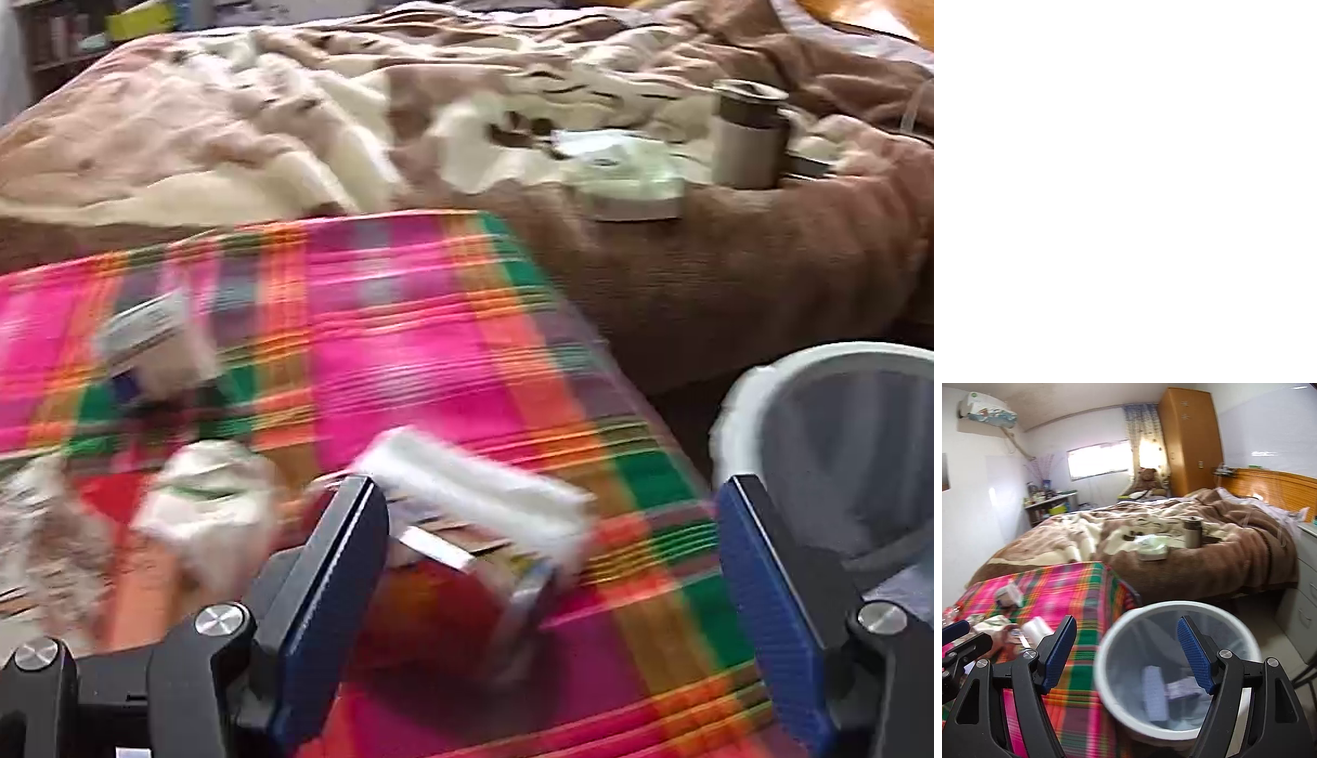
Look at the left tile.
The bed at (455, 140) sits 75 centimetres from the camera.
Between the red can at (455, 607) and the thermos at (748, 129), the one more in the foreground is the red can.
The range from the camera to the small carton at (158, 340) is 30 centimetres.
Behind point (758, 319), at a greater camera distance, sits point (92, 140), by 12 centimetres.
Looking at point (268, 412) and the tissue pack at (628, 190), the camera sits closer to point (268, 412).
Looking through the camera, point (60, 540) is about 21 centimetres away.
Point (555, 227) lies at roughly 64 centimetres from the camera.
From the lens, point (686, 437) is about 65 centimetres away.
